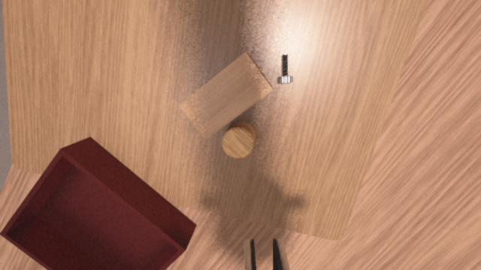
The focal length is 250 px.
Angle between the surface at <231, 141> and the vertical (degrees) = 90
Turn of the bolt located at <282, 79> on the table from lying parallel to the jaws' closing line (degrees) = 88
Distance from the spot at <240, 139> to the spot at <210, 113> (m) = 0.041
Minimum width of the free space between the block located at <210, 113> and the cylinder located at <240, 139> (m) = 0.007
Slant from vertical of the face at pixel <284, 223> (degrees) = 90
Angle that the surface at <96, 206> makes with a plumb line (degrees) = 90
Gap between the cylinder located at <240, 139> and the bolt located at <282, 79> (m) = 0.052
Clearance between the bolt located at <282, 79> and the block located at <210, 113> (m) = 0.007
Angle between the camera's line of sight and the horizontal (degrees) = 74
